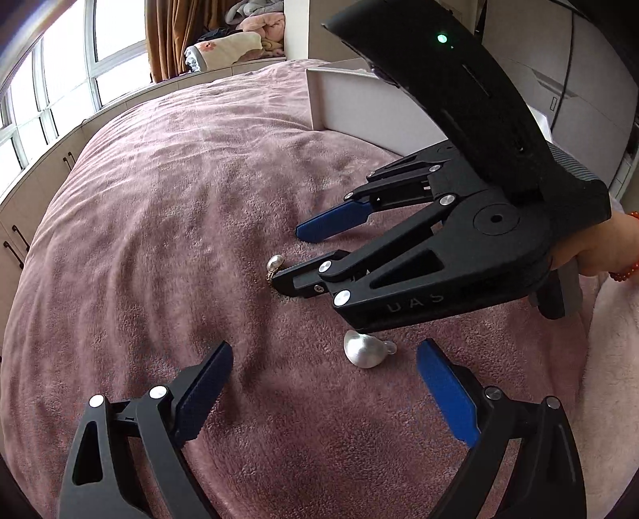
Input: Distance of the silvery crescent earring at (365,353) from the lens?
Output: 4.8 in
Input: Pixel (305,245) is how far from the camera?
Output: 6.6 in
Input: Camera-wise, pixel (299,446) or pixel (410,338), which is closer?
Output: pixel (299,446)
Input: how much further back is pixel (208,204) compared to pixel (318,334)
Output: 2.1 in
Input: What is the true 3D distance from pixel (318,334) to pixel (305,245)?
Output: 2.5 in
Input: How far does the silvery crescent earring at (365,353) sit from pixel (436,446)?
Output: 2.6 in
Input: Camera distance of pixel (139,242)?
Output: 6.1 in
Input: Give me the range from the camera to pixel (436,446).
Output: 3.7 in
